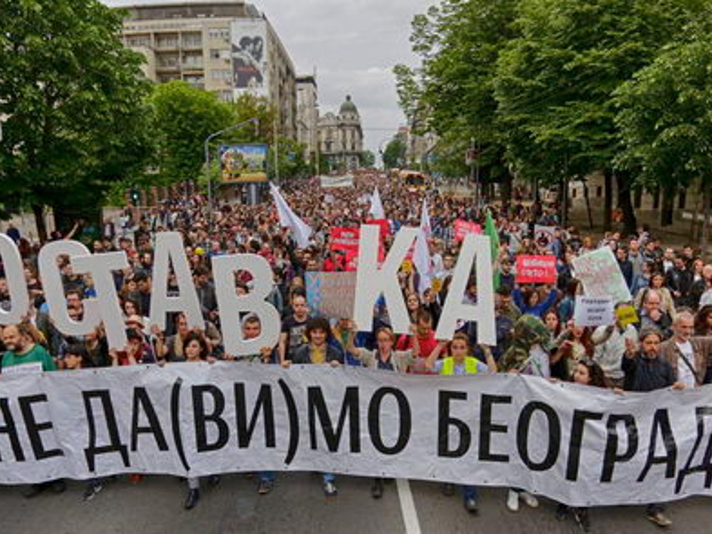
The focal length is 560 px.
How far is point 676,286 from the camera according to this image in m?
9.81

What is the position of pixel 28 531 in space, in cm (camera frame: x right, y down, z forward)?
(-286, 231, 495)

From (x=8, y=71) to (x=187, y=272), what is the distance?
43.4 feet

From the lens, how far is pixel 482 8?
2820 cm

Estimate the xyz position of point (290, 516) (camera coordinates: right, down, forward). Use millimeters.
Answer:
(-578, 2229, 5013)

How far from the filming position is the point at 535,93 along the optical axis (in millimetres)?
21446

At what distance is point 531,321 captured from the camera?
579 cm

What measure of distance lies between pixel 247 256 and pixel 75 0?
619 inches

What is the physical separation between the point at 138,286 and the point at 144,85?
12.3 m

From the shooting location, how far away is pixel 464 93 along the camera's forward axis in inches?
1205

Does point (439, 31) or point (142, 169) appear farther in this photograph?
point (439, 31)

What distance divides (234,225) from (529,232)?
37.5ft

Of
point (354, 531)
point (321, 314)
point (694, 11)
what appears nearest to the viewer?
point (354, 531)

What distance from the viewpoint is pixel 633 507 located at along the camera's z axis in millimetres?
5068

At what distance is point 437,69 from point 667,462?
2846 centimetres

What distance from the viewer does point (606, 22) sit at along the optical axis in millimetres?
18627

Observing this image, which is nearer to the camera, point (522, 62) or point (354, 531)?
point (354, 531)

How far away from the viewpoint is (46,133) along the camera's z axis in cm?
1672

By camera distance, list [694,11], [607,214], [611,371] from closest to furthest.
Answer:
[611,371] → [694,11] → [607,214]

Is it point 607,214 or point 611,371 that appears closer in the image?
point 611,371

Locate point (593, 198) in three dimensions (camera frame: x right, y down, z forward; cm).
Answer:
(2048, -593, 4807)

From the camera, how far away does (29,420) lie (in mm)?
5344

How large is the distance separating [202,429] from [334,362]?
1.43 m
